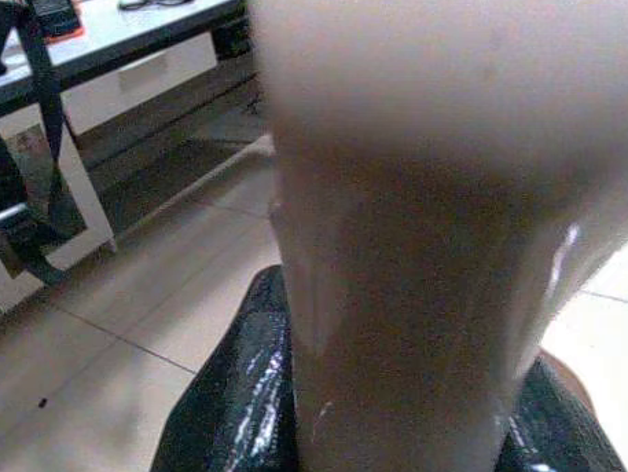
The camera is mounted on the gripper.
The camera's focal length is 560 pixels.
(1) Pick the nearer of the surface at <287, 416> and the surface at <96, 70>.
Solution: The surface at <287, 416>
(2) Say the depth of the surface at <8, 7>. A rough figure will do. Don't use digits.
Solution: Five hundred fifty-nine millimetres
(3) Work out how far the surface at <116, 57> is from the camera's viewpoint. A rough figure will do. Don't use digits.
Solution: Six hundred twenty-six millimetres
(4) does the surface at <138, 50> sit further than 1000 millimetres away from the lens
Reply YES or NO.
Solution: NO
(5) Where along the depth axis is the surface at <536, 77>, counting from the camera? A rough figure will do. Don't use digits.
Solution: Fifty-six millimetres
